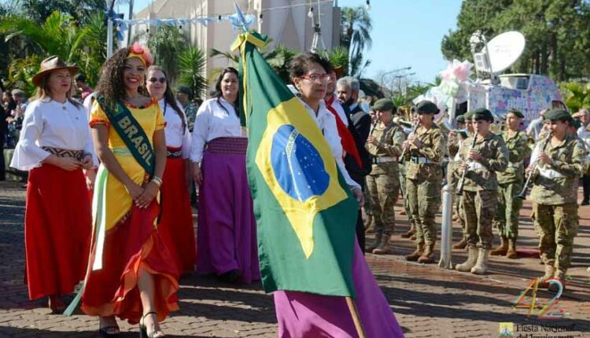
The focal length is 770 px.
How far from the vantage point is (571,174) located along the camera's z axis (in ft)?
25.1

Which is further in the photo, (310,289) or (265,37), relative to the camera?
(265,37)

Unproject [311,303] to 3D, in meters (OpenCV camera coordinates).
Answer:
(0.09, 0.71, 4.06)

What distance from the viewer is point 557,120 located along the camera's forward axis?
770 cm

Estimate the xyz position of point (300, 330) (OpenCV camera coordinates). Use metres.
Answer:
(0.03, 0.86, 4.11)

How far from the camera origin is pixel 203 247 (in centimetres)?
788

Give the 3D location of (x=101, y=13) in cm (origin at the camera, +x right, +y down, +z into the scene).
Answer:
(-628, -505, 2505)

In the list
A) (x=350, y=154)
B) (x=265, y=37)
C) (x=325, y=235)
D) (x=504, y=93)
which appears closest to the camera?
(x=325, y=235)

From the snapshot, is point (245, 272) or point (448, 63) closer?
point (245, 272)

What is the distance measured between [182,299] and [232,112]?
1.92 metres

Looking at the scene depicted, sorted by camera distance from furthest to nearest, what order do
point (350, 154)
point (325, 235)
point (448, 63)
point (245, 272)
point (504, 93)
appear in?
1. point (504, 93)
2. point (448, 63)
3. point (245, 272)
4. point (350, 154)
5. point (325, 235)

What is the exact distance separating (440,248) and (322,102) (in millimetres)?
5951

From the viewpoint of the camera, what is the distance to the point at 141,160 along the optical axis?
17.6ft

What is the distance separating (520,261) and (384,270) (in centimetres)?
221

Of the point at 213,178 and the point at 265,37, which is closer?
the point at 265,37

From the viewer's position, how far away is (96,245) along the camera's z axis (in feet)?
17.4

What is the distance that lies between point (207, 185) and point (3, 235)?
3955mm

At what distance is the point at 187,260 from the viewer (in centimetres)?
784

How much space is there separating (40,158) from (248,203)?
2329 millimetres

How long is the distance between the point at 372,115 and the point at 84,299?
286 inches

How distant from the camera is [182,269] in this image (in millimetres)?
7750

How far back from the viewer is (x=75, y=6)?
44.1m

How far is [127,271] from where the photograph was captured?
5164 mm
